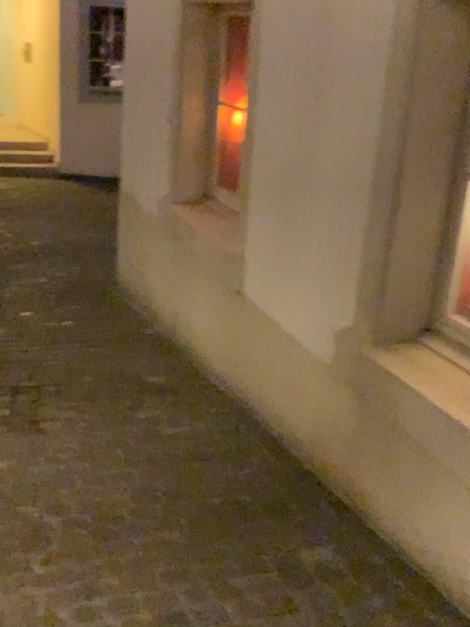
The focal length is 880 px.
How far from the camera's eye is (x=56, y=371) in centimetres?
431

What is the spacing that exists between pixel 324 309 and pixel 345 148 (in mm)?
561

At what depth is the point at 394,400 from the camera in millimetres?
2587

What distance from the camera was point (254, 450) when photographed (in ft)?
11.1

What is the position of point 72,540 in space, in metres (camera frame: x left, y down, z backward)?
(0.49, 0.69, -2.63)

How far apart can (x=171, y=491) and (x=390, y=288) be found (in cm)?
101

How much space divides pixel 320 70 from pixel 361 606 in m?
1.79

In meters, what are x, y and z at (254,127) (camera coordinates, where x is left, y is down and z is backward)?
(-0.08, -0.77, -3.70)

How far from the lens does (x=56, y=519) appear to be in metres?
2.76

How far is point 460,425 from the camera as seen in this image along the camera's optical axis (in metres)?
2.27

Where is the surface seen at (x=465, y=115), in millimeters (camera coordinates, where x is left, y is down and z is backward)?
(-673, -577, -2633)

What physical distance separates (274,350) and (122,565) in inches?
50.9

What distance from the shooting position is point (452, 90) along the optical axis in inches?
103

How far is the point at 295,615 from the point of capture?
2.25 metres

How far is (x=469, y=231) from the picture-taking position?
9.10 ft

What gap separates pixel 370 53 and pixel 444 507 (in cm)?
138

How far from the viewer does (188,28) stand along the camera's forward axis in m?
4.73
